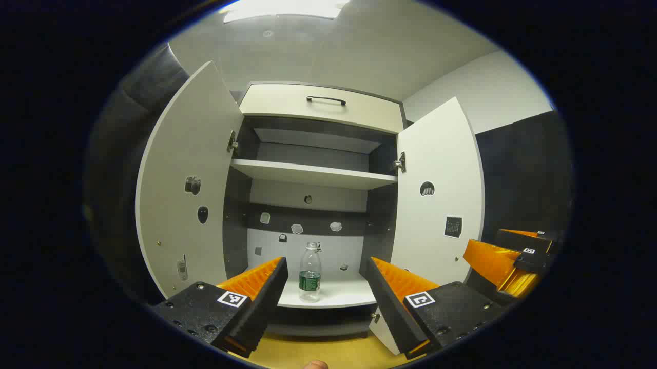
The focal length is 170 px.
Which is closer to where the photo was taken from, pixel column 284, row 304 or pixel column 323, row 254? Pixel column 284, row 304.
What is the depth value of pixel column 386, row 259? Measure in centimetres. 43.2 centimeters.
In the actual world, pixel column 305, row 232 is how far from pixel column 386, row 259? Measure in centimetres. 33.1 centimeters.
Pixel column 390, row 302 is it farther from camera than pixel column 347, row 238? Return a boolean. False
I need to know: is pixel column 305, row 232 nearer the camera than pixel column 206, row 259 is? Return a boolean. False
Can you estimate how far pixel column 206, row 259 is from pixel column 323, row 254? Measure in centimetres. 46.8 centimeters.
